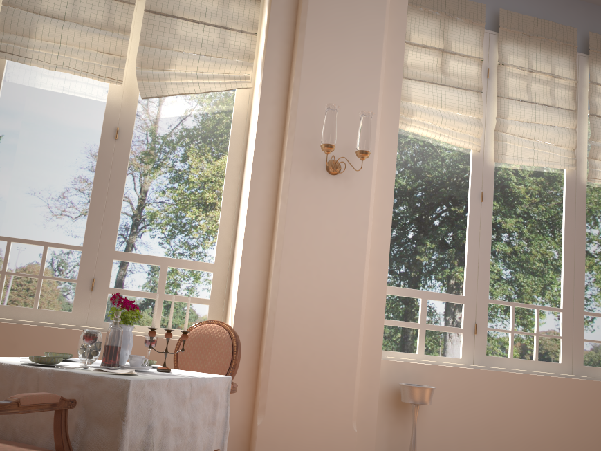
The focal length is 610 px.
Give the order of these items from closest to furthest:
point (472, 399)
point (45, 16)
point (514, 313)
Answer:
point (45, 16) < point (472, 399) < point (514, 313)

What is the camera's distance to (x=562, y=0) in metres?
5.29

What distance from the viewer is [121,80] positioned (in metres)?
3.91

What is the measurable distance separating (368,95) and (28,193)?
224 cm

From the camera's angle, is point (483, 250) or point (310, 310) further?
point (483, 250)

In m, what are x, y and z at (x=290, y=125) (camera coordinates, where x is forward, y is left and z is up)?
(3.84, 0.06, 0.62)

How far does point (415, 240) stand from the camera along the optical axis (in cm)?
447

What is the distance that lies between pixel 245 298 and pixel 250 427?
761 millimetres

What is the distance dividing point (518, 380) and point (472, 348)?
37 cm

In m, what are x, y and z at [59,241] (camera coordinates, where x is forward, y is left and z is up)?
(3.84, 1.51, -0.10)

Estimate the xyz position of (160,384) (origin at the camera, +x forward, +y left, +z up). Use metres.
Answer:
(2.15, 0.49, -0.56)

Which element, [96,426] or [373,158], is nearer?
[96,426]

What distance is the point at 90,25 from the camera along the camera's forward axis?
3.90 meters

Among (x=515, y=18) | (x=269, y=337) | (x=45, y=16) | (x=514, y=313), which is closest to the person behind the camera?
(x=269, y=337)

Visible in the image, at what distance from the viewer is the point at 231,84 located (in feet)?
13.4

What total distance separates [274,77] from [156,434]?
8.37ft

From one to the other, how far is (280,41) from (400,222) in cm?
152

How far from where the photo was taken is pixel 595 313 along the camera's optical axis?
476 cm

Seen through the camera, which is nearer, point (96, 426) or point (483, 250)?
point (96, 426)

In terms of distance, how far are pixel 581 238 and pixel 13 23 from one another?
4.32 m

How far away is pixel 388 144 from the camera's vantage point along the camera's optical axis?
4133 mm

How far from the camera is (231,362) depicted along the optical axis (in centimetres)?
328

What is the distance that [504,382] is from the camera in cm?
429
